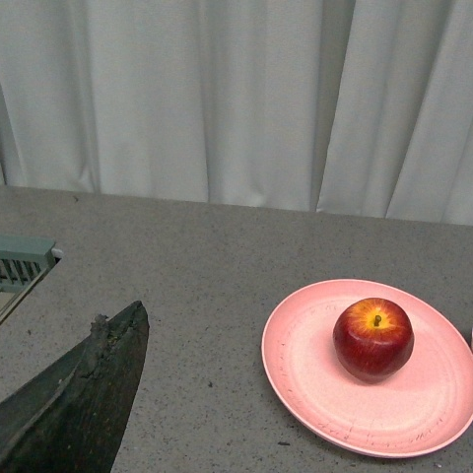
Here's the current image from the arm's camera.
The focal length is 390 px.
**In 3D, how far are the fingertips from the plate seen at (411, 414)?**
34.6cm

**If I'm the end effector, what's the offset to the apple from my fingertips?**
Right: 8.9cm / down: 20.0cm / forward: 20.4cm

